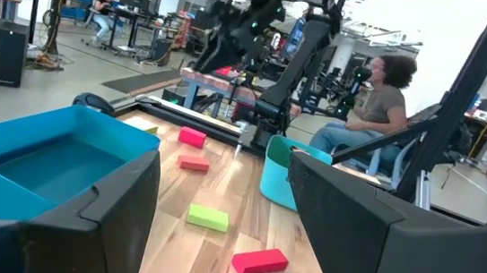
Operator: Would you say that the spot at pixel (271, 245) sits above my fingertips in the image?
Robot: no
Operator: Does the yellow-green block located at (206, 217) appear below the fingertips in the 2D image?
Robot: yes
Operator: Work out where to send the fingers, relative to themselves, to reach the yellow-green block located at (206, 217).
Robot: left by 0.7 cm / down by 23.4 cm / forward by 25.7 cm
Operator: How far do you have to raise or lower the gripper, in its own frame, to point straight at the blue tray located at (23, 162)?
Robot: down by 16.4 cm
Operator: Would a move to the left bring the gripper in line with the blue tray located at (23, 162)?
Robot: yes
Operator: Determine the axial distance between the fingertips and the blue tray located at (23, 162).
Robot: around 29.4 cm
